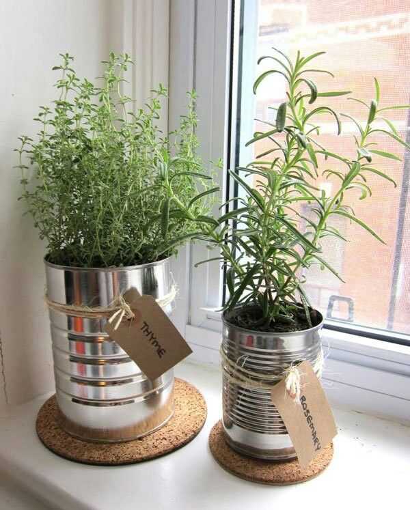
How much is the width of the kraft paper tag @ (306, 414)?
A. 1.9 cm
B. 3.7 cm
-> B.
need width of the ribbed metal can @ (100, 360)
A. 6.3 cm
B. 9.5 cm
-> B.
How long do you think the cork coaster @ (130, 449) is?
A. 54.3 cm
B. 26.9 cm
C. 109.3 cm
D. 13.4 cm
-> D.
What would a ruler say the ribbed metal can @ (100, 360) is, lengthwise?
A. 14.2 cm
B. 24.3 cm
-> A.
